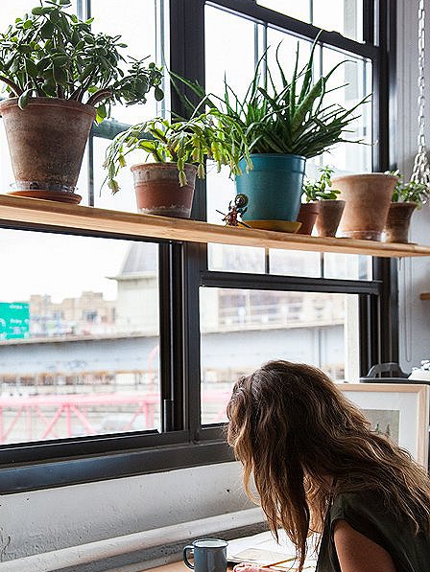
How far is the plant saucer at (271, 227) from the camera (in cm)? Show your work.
Endpoints: (241, 225), (300, 227)
Real size ≈ 17.8 cm
Size in pixels = √((300 − 241)² + (227 − 225)²) = 59 px
Focal length ≈ 910 px
Depth = focal length × real size / size in pixels = 910 × 17.8 / 59 = 274.5 cm
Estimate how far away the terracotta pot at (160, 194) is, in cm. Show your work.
Endpoints: (134, 189), (194, 189)
Real size ≈ 16.1 cm
Size in pixels = 194 − 134 = 60 px
Depth = focal length × real size / size in pixels = 910 × 16.1 / 60 = 244.2 cm
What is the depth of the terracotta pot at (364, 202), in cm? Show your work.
Endpoints: (365, 173), (365, 240)
Real size ≈ 23.5 cm
Size in pixels = 240 − 173 = 67 px
Depth = focal length × real size / size in pixels = 910 × 23.5 / 67 = 319.2 cm
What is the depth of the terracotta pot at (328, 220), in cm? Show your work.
Endpoints: (330, 199), (330, 237)
Real size ≈ 12.6 cm
Size in pixels = 237 − 199 = 38 px
Depth = focal length × real size / size in pixels = 910 × 12.6 / 38 = 301.7 cm
